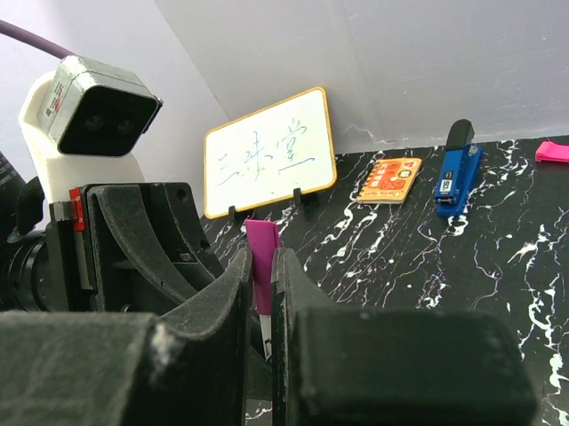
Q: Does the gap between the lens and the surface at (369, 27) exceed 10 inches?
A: yes
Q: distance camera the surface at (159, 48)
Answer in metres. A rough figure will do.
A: approx. 0.76 metres
